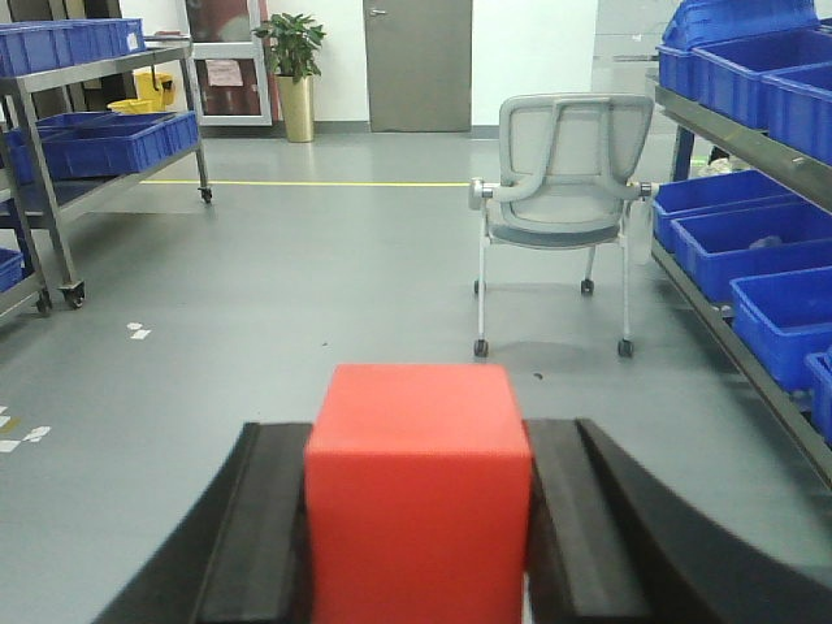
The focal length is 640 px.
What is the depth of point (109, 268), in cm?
291.9
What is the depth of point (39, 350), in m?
2.262
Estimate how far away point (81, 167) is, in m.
2.914
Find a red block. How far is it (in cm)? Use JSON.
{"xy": [420, 455], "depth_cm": 8.8}
